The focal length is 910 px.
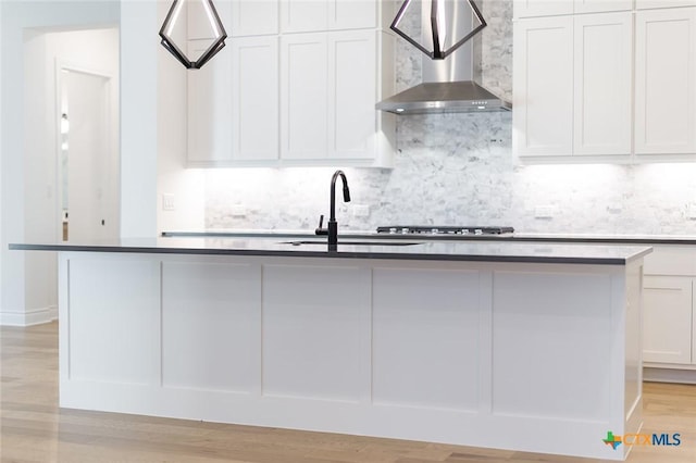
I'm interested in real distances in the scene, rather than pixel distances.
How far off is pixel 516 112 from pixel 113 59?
467cm

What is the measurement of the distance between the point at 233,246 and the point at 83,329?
1.08m

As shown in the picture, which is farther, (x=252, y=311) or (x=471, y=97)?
(x=471, y=97)

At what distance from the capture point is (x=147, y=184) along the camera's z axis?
7.00 m

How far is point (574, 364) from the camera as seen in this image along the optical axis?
4.03m

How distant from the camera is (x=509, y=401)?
4.14 metres

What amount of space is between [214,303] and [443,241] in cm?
203

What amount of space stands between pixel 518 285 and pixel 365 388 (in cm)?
89

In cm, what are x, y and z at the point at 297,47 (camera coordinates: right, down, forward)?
(-38, -140, 692)

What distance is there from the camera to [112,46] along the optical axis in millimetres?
9164

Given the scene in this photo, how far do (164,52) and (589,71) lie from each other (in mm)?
3171

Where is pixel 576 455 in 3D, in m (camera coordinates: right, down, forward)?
(1.01, 0.99, 4.01)

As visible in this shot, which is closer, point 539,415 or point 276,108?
point 539,415

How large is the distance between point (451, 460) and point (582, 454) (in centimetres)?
58

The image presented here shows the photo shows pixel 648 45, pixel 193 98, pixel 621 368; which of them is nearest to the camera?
pixel 621 368

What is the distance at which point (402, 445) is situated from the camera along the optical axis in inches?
166

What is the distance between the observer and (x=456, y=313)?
4211 millimetres

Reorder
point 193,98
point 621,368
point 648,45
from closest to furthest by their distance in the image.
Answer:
point 621,368 → point 648,45 → point 193,98

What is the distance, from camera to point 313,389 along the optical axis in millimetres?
4465

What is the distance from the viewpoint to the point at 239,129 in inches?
280

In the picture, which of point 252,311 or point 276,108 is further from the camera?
point 276,108

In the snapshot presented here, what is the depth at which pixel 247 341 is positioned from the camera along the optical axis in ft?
15.1

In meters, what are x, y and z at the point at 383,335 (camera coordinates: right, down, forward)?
(0.17, 0.49, 4.34)
